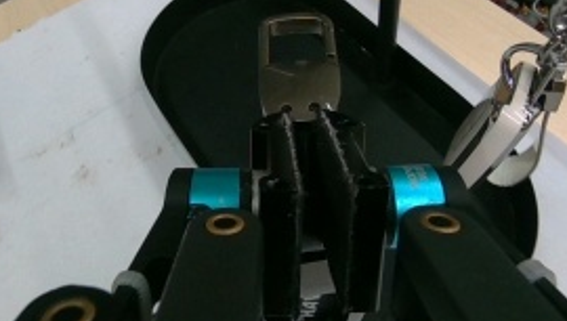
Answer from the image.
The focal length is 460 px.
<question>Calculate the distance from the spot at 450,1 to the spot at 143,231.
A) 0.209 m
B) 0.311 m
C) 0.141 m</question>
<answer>B</answer>
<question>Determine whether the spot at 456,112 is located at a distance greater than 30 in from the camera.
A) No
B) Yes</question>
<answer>A</answer>
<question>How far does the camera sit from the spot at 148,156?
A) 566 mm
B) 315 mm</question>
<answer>B</answer>
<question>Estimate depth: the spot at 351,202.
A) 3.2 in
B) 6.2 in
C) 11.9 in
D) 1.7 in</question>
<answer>A</answer>
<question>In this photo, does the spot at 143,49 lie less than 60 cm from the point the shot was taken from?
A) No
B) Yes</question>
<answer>B</answer>
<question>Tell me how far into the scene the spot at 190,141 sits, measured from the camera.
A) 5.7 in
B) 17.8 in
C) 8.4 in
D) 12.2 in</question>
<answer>D</answer>
